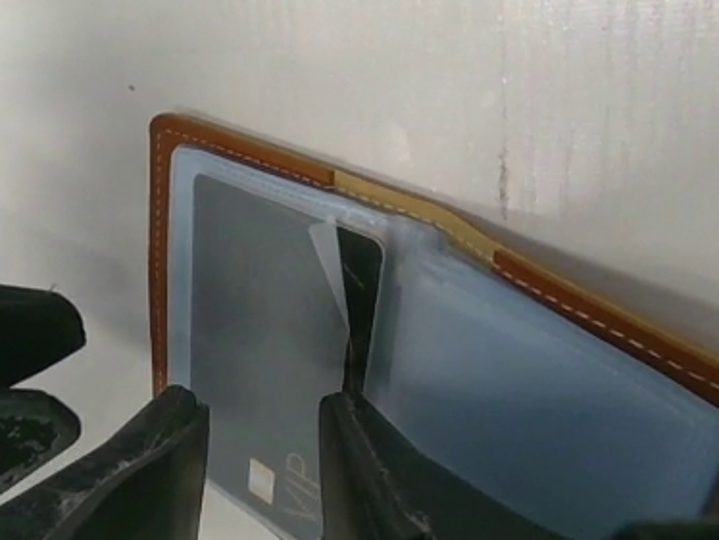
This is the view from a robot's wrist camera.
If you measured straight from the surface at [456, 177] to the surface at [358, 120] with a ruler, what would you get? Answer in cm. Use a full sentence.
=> A string stretched from the surface at [456, 177] to the surface at [358, 120] would measure 2.5 centimeters.
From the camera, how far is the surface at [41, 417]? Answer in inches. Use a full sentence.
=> The surface at [41, 417] is at a depth of 6.1 inches.
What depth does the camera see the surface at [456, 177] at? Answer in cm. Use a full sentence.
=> The z-distance from the camera to the surface at [456, 177] is 14.4 centimeters.
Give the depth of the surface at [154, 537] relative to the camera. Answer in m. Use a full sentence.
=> The range from the camera to the surface at [154, 537] is 0.084 meters.
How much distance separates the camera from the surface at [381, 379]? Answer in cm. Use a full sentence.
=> From the lens, the surface at [381, 379] is about 15.5 centimeters away.
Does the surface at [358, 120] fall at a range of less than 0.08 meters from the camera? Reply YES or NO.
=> NO
